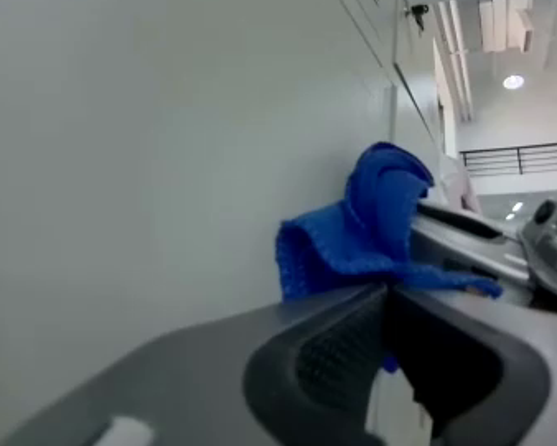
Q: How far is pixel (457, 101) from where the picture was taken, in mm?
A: Its depth is about 4562 millimetres.
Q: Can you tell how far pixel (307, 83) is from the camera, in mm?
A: Around 120 millimetres.
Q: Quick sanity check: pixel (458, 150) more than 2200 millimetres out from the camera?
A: Yes
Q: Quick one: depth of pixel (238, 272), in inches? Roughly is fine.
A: Depth: 4 inches.
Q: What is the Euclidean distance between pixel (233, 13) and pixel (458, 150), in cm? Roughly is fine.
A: Estimated: 691 centimetres.
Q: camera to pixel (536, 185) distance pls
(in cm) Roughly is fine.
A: 373 centimetres or so.
